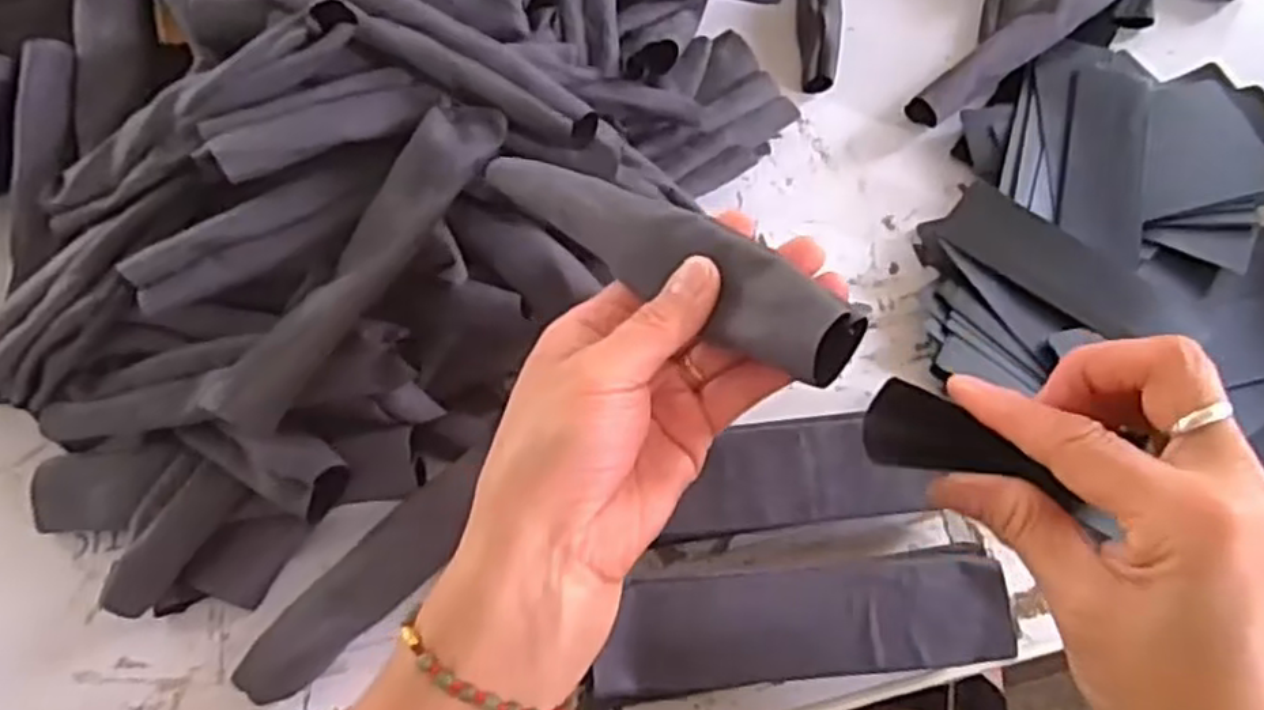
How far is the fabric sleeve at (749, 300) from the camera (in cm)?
35.6
